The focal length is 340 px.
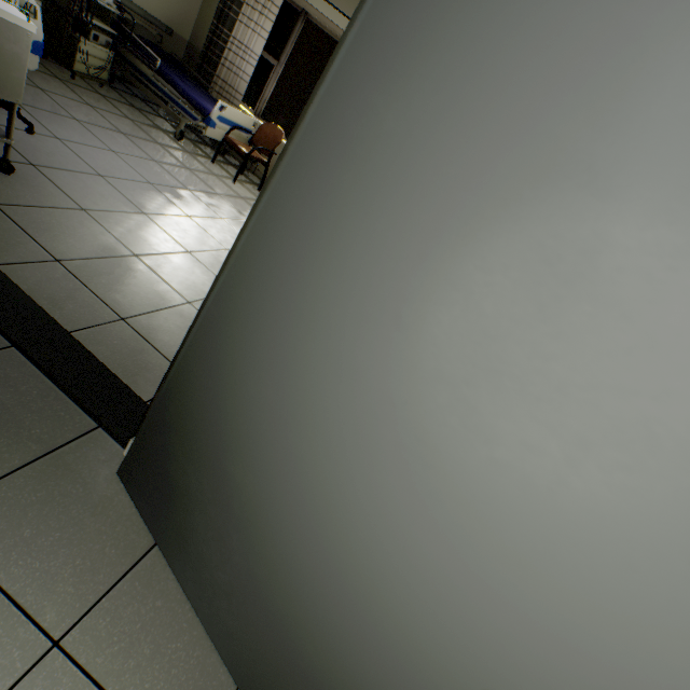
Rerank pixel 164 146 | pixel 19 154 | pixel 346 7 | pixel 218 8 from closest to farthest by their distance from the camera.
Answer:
pixel 19 154, pixel 164 146, pixel 346 7, pixel 218 8

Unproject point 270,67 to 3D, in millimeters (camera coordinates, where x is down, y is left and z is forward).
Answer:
(-4511, 1217, 5605)

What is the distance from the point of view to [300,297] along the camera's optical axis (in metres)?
0.77

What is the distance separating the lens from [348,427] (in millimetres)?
741

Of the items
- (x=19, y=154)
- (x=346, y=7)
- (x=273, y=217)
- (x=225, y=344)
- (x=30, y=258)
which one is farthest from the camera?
(x=346, y=7)

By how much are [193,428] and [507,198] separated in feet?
3.19

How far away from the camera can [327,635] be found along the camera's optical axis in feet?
2.76

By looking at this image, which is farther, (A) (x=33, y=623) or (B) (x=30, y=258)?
(B) (x=30, y=258)

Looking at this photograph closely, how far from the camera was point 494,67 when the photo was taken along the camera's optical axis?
1.74ft

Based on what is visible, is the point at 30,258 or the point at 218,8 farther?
the point at 218,8

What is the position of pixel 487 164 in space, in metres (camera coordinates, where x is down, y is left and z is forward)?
(-0.29, -0.23, 0.55)

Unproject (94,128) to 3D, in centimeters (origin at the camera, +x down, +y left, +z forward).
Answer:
(-218, 252, 347)

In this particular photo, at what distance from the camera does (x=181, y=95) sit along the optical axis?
4.53m

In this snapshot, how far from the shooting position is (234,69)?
216 inches

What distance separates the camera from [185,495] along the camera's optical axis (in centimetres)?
108

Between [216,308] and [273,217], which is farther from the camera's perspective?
[216,308]

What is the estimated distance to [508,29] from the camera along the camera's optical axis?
52 cm

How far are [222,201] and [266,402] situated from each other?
3.99 meters

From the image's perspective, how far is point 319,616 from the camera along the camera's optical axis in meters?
0.85

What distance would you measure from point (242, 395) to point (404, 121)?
2.32 feet

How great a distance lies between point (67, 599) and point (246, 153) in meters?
5.08

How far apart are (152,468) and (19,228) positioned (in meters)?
1.76

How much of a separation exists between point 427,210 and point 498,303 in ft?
0.67
